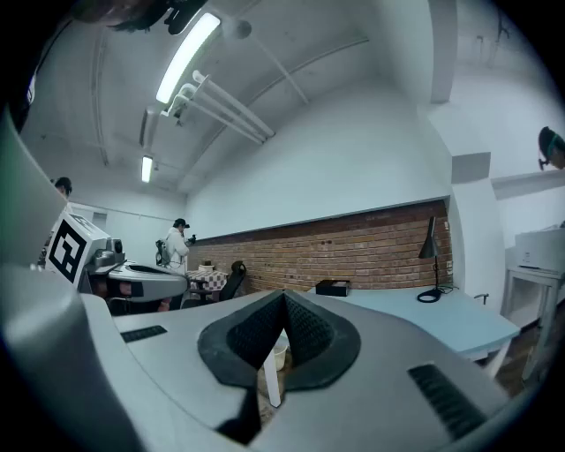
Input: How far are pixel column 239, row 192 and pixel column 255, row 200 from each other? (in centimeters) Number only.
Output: 45.7
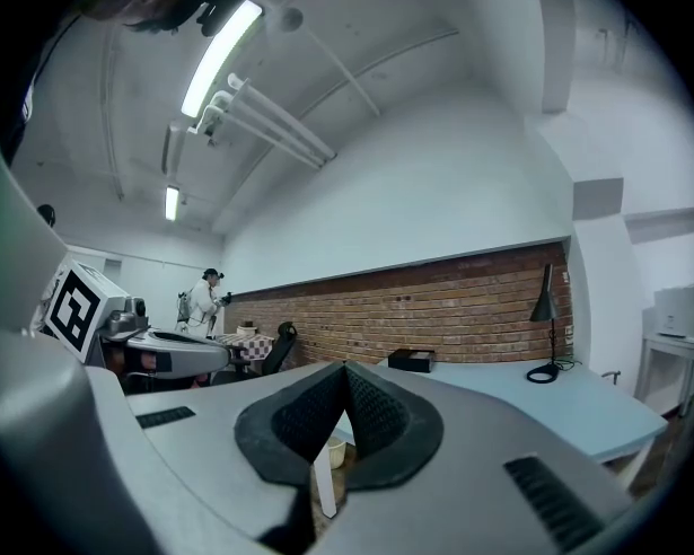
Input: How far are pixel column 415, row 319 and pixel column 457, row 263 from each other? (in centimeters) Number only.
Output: 47.2
